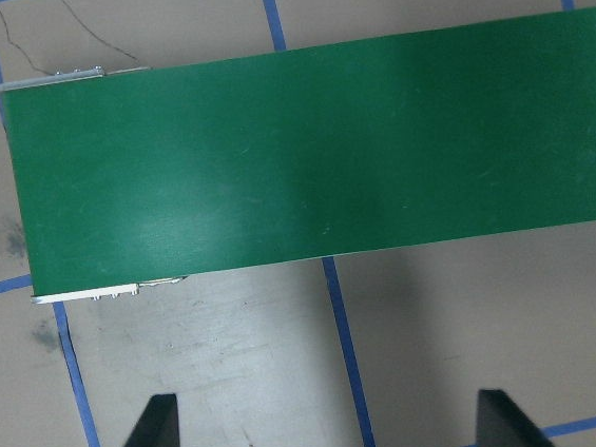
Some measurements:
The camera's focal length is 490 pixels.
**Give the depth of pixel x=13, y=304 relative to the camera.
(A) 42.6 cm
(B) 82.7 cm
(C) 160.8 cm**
A

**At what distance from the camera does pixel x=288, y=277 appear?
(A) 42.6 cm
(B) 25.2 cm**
A

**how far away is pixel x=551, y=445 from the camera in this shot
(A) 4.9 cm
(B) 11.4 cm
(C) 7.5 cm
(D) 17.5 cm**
B

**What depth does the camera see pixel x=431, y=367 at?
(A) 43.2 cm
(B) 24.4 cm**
A

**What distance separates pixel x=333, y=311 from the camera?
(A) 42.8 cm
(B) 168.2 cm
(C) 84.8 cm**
A

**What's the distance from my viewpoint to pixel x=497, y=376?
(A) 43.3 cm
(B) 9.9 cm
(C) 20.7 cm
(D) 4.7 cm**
A

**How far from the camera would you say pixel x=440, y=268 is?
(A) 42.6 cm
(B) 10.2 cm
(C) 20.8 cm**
A

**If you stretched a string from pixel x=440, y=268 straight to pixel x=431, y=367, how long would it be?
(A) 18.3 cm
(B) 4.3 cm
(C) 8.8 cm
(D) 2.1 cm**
C

